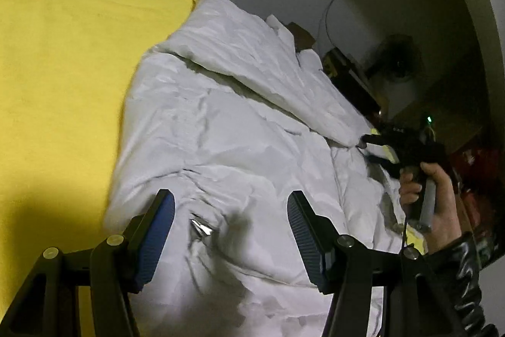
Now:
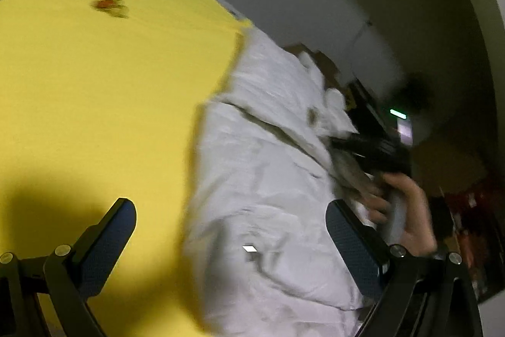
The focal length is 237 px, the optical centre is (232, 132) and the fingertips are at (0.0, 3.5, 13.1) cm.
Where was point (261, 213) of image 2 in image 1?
[210, 174]
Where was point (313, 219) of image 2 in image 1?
[291, 179]
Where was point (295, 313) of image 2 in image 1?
[282, 305]
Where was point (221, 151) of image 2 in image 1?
[153, 100]
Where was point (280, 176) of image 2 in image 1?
[237, 127]
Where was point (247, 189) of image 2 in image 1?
[189, 144]
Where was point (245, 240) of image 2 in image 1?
[185, 210]
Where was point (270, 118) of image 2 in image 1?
[221, 65]
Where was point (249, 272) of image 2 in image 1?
[198, 253]
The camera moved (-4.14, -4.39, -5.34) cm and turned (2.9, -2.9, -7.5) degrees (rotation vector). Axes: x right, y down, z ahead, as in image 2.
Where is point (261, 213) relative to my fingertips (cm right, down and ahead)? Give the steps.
Match in image 1: (210, 174)
Lens distortion: small
Without the rotation = (210, 174) rotated by (-2.9, 2.9, 7.5) degrees = (216, 184)
Parallax in x = 216 - 261 = -45 px
Pixels from centre = 216 - 232 = -16 px
Depth = (focal length * move right - pixels from centre * move ahead) / parallax = (237 * (-4.14) - (-16) * (-5.34)) / (-45) = (-981.18 - 85.44) / (-45) = -1066.62 / (-45) = 23.7 cm
Right of the camera: about 3.0 cm
Down from the camera: about 8.5 cm
From the fingertips = (right, down, depth) - fingertips = (3.0, 8.5, 23.7) - (0.0, 3.5, 13.1) = (3.0, 5.0, 10.6) cm
If I closed now, would that point be between the fingertips? no
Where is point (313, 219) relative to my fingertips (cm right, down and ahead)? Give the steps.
Match in image 1: (291, 179)
Lens distortion: too large to triangulate
Estimated depth: about 27.8 cm
Right of the camera: about 10.4 cm
Down from the camera: about 11.1 cm
From the fingertips = (right, down, depth) - fingertips = (10.4, 11.1, 27.8) - (0.0, 3.5, 13.1) = (10.4, 7.6, 14.7) cm
If I closed now, would that point be between the fingertips? no
